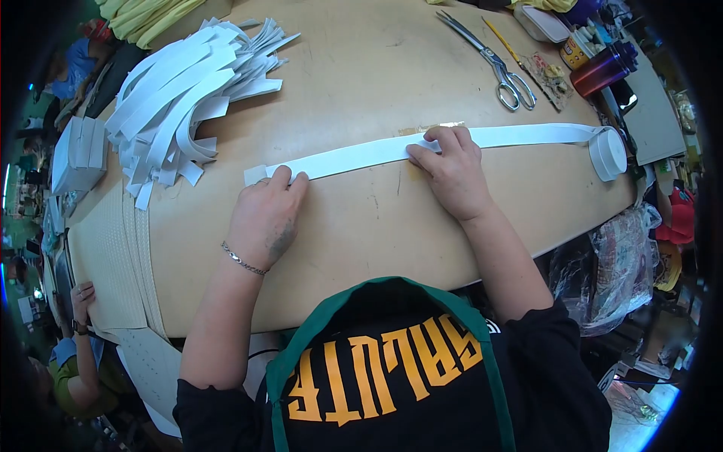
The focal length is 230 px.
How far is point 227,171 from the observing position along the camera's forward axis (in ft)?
0.94

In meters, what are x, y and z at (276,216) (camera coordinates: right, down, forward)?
(-0.081, -0.014, 0.216)

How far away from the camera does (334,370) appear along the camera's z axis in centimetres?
18.2

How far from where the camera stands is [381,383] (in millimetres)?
181

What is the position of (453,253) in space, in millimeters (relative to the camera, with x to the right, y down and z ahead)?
(124, 30, 289)

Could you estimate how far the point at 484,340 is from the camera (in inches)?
6.19

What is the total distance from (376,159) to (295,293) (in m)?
0.20

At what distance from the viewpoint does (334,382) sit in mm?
173

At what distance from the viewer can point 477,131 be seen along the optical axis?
0.914ft

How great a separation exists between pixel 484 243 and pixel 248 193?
266 millimetres

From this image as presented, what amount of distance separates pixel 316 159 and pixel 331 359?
0.23 metres

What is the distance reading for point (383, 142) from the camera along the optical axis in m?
0.29

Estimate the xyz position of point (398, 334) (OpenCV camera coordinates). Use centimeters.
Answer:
(4.0, 10.6, 21.8)

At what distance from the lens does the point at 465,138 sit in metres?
0.23

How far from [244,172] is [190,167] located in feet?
0.34

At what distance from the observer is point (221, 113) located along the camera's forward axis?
229 millimetres
